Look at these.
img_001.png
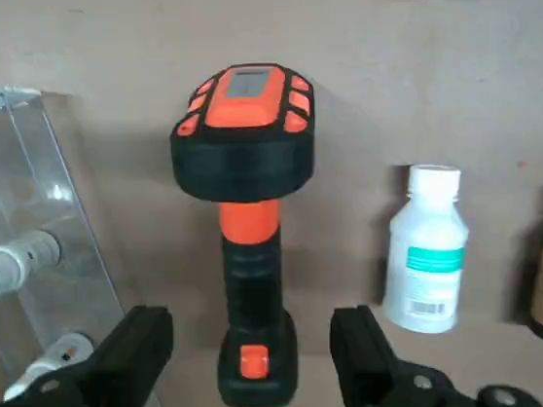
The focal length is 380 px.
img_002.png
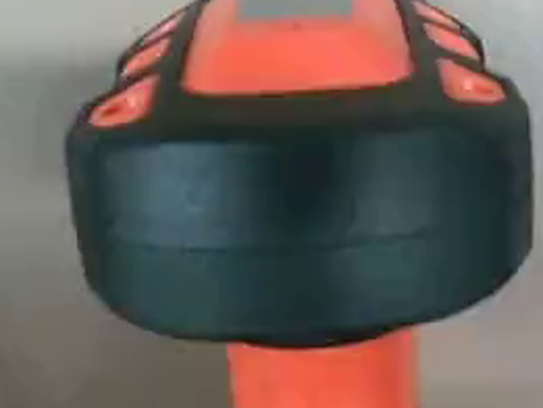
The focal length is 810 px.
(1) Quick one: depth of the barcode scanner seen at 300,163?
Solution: 0.082 m
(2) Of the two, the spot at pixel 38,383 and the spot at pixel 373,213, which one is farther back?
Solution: the spot at pixel 38,383
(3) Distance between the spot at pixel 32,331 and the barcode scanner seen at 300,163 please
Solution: 0.184 m
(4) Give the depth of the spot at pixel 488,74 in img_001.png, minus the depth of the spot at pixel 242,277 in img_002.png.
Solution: 0.148 m
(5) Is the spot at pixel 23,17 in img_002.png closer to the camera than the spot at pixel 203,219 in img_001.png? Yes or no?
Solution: yes
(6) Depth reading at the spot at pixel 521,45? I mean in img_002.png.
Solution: 0.208 m
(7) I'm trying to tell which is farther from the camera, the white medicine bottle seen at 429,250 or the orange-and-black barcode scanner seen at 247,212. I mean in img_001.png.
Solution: the white medicine bottle
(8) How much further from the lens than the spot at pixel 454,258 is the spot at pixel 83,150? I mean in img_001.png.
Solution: 0.042 m
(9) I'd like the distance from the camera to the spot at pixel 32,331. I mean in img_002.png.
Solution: 0.246 m
